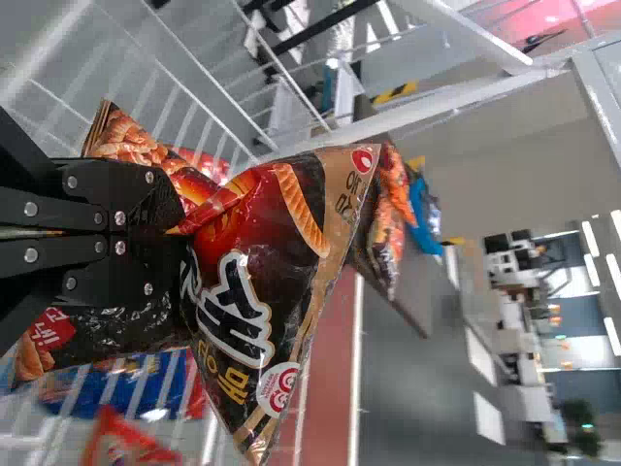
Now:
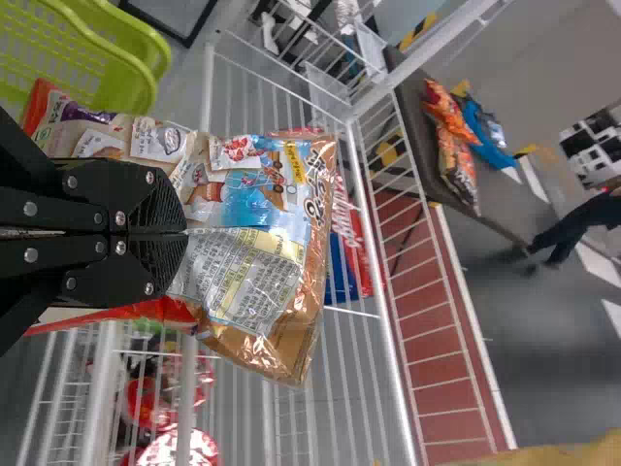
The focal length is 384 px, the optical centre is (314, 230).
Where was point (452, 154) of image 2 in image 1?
[385, 229]
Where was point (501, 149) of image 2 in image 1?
[433, 235]
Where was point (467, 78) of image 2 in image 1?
[425, 155]
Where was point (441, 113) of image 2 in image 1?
[389, 182]
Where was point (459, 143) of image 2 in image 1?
[397, 218]
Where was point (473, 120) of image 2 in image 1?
[417, 199]
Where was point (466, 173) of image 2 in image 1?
[392, 252]
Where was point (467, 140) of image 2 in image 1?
[405, 217]
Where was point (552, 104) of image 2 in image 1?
[490, 208]
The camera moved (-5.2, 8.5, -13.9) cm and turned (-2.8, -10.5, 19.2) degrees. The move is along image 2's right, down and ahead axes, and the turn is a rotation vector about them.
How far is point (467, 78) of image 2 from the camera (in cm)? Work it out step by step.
Match in image 1: (425, 155)
Lens distortion: small
With the camera's turn undone = (425, 155) rotated by (2.8, 10.5, -19.2) degrees = (469, 82)
Disparity in y = 82 - 78 = 4 px, too small to triangulate
Depth by eye: about 193.9 cm
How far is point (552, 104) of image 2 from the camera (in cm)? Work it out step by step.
Match in image 1: (490, 208)
Lens distortion: small
With the camera's turn undone = (490, 208) rotated by (2.8, 10.5, -19.2) degrees = (561, 110)
Disparity in x = 561 - 552 = 9 px, too small to triangulate
Depth by eye: about 199.2 cm
